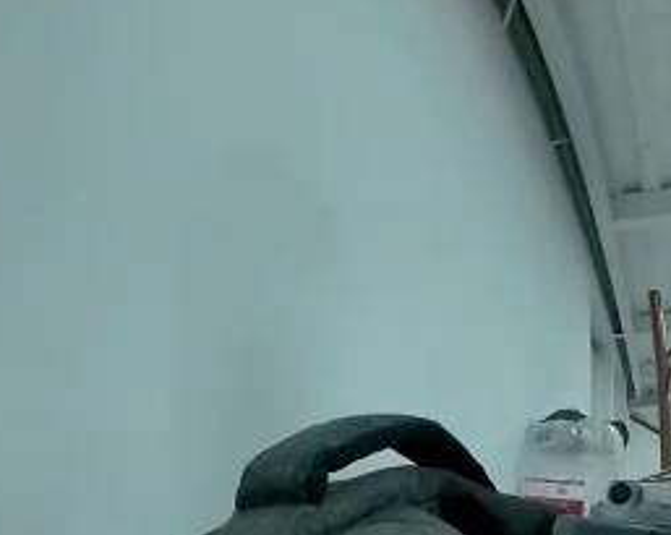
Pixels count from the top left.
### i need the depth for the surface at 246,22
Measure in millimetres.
About 485 mm

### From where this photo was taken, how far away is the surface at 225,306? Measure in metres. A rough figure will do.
About 0.40 m

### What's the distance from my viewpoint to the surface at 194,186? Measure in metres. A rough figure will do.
About 0.41 m

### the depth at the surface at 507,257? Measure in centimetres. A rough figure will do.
About 105 cm

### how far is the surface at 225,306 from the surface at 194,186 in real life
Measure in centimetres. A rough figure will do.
About 12 cm

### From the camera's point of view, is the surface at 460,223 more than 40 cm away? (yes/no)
Yes

